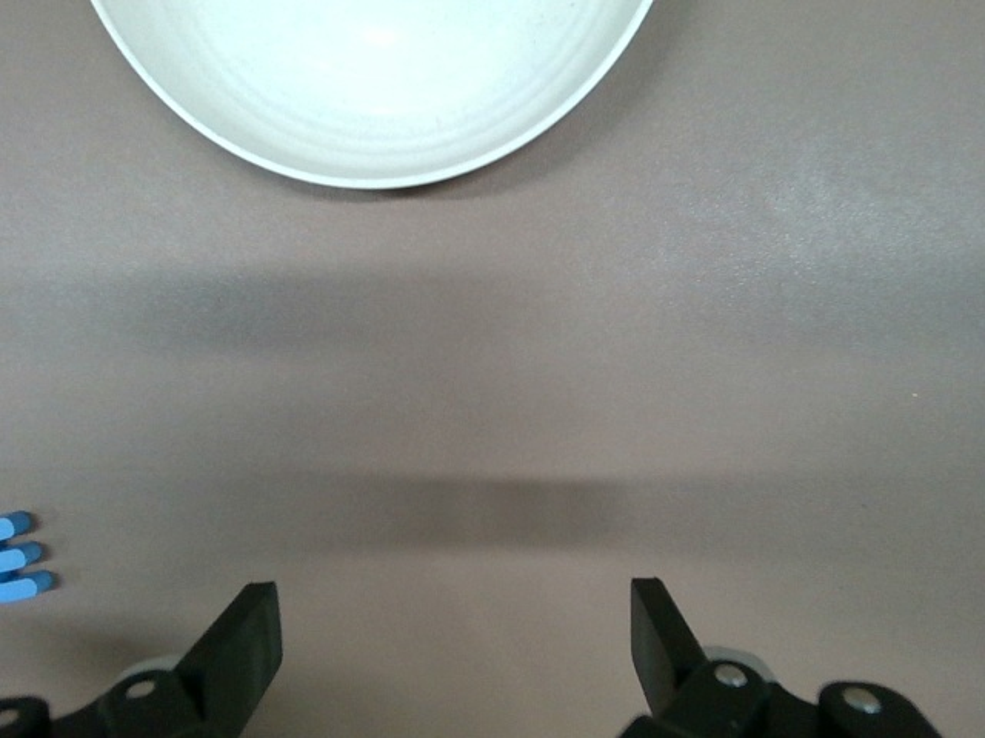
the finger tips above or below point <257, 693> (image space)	above
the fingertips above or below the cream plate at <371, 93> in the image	below
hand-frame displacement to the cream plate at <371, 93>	left 1.3 in, then up 5.9 in, then forward 2.4 in
